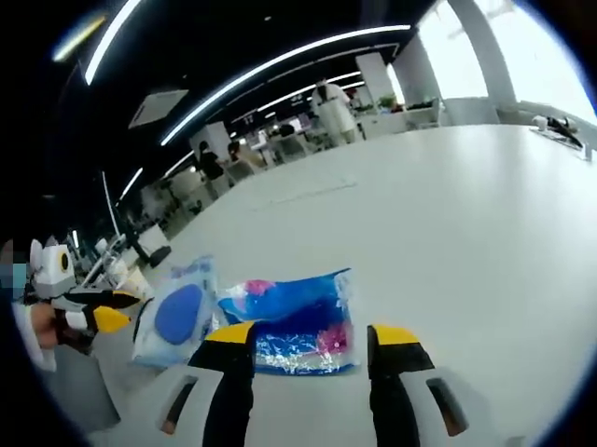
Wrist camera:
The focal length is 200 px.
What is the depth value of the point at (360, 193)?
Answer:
Roughly 373mm from the viewpoint.
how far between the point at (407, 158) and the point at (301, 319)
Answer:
About 486mm apart.
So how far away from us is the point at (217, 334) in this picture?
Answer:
The depth is 80mm.
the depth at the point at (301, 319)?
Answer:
The point at (301, 319) sits about 155mm away.
